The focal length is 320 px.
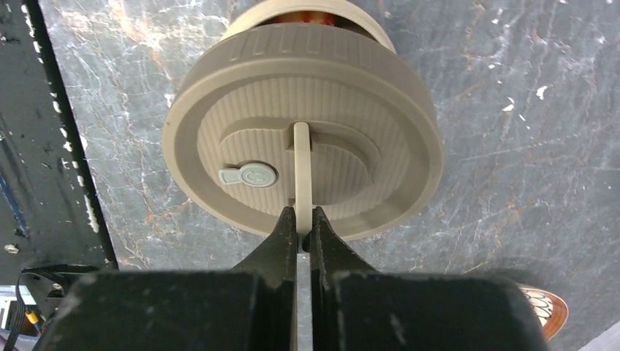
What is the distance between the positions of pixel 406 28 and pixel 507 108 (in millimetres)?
111

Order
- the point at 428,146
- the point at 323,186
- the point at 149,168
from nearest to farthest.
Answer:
the point at 428,146, the point at 323,186, the point at 149,168

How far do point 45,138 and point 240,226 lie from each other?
188mm

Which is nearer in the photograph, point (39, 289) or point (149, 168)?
point (149, 168)

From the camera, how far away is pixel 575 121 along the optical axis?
263mm

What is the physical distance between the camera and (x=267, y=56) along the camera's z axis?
0.098 metres

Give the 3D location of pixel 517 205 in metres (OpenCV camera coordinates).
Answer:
(0.211, 0.029, 0.317)

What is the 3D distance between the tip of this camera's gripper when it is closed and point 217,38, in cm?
13.4

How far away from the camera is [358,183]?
5.71 inches

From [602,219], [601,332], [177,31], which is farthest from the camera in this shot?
[601,332]

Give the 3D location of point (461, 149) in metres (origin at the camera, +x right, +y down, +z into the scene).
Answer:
(0.132, -0.023, 0.272)

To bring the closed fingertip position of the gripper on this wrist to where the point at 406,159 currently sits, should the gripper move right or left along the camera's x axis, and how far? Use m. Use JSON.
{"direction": "right", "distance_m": 0.044}

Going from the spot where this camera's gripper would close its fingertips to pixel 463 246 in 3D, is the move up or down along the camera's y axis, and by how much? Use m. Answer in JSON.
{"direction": "down", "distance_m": 0.061}

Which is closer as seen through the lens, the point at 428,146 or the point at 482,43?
the point at 428,146

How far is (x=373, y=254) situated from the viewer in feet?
1.137

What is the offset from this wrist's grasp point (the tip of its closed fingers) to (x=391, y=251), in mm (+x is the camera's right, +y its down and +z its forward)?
(92, 65, 196)

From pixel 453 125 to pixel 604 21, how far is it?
11.4 cm

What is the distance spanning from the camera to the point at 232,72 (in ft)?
0.333

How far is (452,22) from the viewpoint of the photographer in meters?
0.210

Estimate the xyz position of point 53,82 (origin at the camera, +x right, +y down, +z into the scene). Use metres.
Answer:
(-0.175, -0.065, 0.215)

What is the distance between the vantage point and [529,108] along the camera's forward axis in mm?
253

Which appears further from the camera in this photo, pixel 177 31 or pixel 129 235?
pixel 129 235

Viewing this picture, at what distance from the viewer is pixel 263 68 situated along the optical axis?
0.326ft

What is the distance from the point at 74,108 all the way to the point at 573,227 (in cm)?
48.8

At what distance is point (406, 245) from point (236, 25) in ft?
0.906

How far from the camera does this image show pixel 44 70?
0.688 feet

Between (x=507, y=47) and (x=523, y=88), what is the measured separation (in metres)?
0.040
